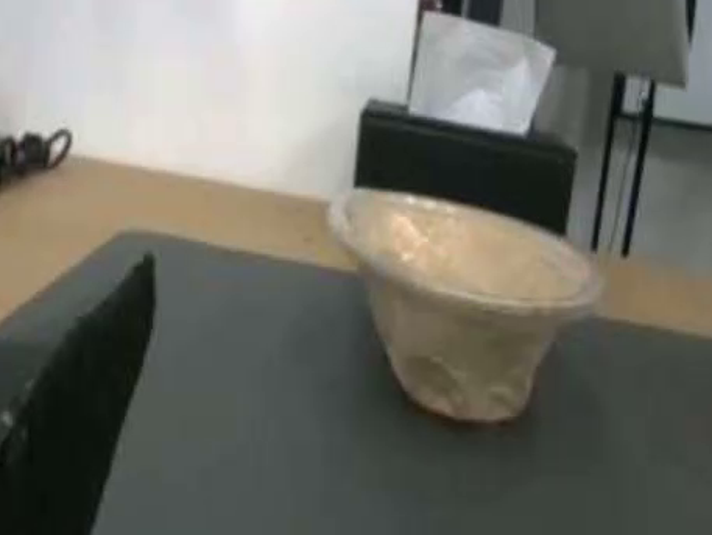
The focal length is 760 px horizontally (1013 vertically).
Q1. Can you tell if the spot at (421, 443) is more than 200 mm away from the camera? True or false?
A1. True

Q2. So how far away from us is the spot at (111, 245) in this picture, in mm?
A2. 577 mm

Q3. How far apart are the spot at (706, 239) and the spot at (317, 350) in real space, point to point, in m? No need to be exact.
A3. 2.65 m

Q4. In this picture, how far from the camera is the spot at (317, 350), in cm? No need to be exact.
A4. 47 cm

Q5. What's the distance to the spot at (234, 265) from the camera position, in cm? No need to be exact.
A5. 58 cm

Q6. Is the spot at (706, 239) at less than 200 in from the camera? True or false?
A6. True

